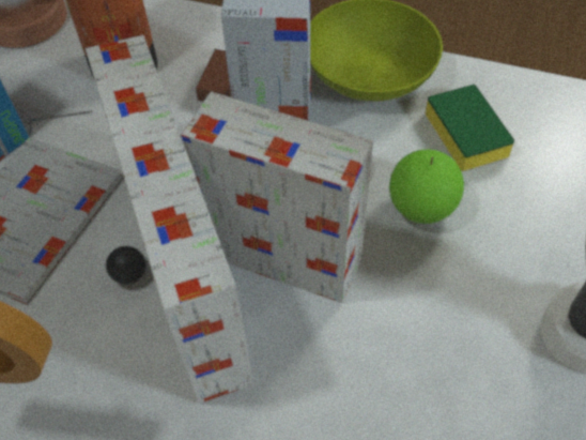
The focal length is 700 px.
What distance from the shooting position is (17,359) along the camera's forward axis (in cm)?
52.1

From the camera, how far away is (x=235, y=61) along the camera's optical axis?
78.6 centimetres

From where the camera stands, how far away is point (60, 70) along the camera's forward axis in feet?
3.13

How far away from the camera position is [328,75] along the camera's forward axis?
92.3cm

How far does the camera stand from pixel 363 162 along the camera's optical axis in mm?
594

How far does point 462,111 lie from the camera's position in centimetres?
85.3

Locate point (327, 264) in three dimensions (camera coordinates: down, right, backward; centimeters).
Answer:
(4.4, 3.4, -68.6)

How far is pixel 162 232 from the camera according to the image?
0.56m

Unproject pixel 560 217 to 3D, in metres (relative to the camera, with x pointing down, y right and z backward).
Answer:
(-0.003, 0.311, -0.794)

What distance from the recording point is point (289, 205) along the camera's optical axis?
632 millimetres

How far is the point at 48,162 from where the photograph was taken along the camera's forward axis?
2.765 ft
